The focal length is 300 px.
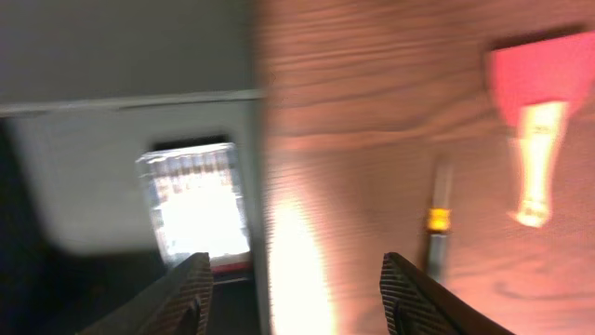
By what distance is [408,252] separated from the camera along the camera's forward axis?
0.322 metres

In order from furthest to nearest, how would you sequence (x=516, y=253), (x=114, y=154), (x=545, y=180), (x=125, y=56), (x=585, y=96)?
(x=516, y=253) > (x=545, y=180) > (x=585, y=96) > (x=114, y=154) > (x=125, y=56)

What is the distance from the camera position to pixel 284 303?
0.325 m

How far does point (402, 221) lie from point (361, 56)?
6.60 inches

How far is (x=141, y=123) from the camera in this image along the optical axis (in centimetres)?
24.9

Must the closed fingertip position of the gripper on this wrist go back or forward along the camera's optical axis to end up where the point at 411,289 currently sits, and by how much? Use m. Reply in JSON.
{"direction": "back", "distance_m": 0.022}

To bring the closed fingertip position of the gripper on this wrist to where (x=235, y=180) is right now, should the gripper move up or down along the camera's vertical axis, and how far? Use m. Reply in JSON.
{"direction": "up", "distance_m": 0.022}

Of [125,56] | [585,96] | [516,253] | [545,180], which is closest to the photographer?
[125,56]

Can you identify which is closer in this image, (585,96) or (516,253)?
(585,96)

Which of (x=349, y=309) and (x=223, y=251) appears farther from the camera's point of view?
(x=349, y=309)

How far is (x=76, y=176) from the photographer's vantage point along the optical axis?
0.257m

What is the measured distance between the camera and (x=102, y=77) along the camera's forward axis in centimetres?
23.6

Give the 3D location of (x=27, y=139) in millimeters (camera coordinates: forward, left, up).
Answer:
(242, 217, 22)

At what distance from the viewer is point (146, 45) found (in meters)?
0.233

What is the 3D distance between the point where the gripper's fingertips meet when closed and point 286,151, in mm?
185

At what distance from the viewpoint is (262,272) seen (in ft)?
0.995

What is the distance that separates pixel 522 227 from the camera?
0.328 metres

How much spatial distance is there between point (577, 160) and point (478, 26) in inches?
7.27

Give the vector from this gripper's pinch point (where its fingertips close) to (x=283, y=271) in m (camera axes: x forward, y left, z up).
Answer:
(0.218, 0.012, -0.074)

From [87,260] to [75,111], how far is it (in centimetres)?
13.9

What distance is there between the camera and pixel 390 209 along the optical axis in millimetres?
304

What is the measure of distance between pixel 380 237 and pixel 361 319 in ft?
0.351

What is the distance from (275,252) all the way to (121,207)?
149 mm

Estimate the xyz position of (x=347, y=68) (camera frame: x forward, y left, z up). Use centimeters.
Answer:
(25.6, -4.5, 8.3)

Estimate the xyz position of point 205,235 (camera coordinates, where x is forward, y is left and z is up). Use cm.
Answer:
(28.4, 8.4, -6.5)

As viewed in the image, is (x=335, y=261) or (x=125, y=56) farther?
(x=335, y=261)

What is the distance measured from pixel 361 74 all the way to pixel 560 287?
14.23 inches
